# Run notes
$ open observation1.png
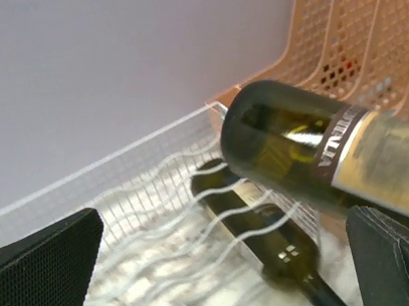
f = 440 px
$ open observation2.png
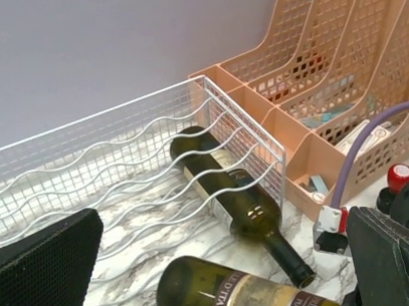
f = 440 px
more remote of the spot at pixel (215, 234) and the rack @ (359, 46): The rack @ (359, 46).
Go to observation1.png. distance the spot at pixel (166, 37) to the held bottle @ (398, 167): 478 millimetres.
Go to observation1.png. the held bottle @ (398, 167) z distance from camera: 236 millimetres.
